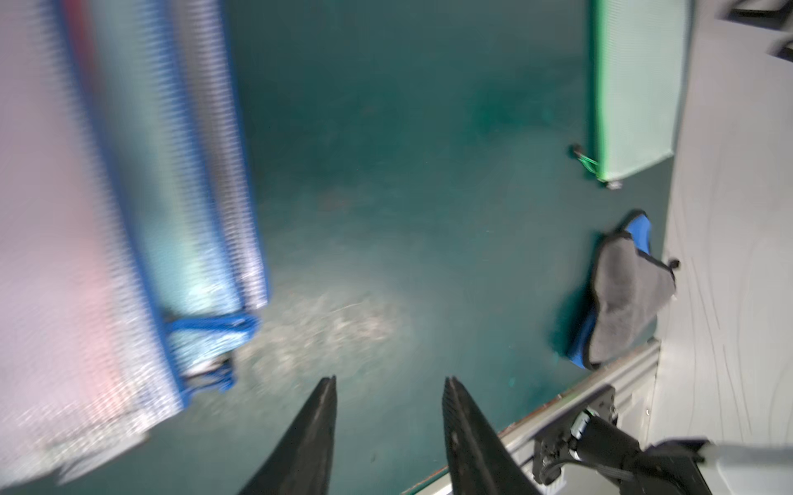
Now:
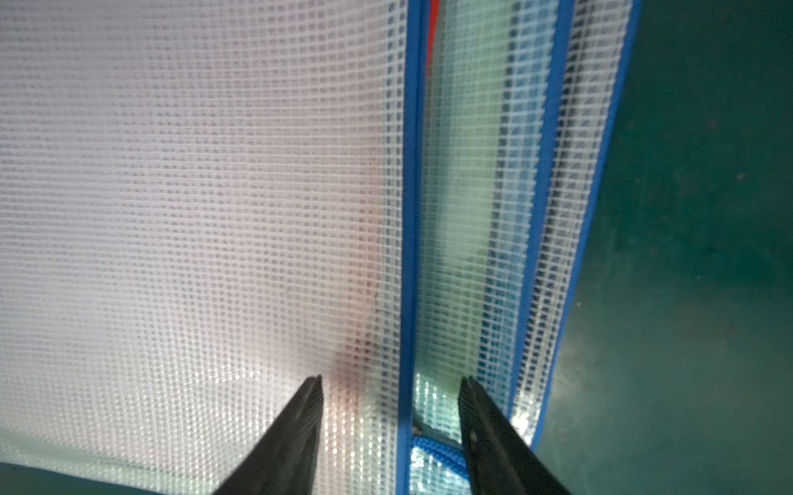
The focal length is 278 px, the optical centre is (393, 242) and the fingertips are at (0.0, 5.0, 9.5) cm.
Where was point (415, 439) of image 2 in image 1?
[175, 325]
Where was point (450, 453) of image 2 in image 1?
[218, 320]
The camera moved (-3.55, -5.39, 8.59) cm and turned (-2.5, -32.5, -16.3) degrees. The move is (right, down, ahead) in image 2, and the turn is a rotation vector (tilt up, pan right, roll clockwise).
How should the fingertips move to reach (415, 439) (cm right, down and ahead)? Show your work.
Same point in image 1: (175, 325)
Lens distortion: small
Without the rotation = (175, 325) rotated by (2.5, 32.5, 16.3) degrees = (356, 265)
Parallax in y = 265 − 439 = -174 px
Pixels from centre = 265 − 242 = 23 px
Depth = (focal length × move down − pixels from centre × move ahead) / parallax = (278 × (-5.39) − 23 × 8.59) / (-174) = (-1498.42 − 197.57) / (-174) = -1695.99 / (-174) = 9.7 cm
Right of the camera ≈ 0.8 cm
Down from the camera ≈ 6.5 cm
From the fingertips = (right, down, depth) − fingertips = (0.8, 6.5, 9.7) − (0.0, 5.0, 9.5) = (0.8, 1.5, 0.2) cm
Between the fingers? maybe
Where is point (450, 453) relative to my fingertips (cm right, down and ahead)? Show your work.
Same point in image 1: (218, 320)
Lens distortion: small
Without the rotation = (218, 320) rotated by (2.5, 32.5, 16.3) degrees = (383, 272)
Parallax in y = 272 − 453 = -181 px
Pixels from centre = 272 − 242 = 30 px
Depth = (focal length × move down − pixels from centre × move ahead) / parallax = (278 × (-5.39) − 30 × 8.59) / (-181) = (-1498.42 − 257.7) / (-181) = -1756.12 / (-181) = 9.7 cm
Right of the camera ≈ 2.0 cm
Down from the camera ≈ 7.0 cm
From the fingertips = (right, down, depth) − fingertips = (2.0, 7.0, 9.7) − (0.0, 5.0, 9.5) = (2.0, 2.0, 0.2) cm
Between the fingers? no
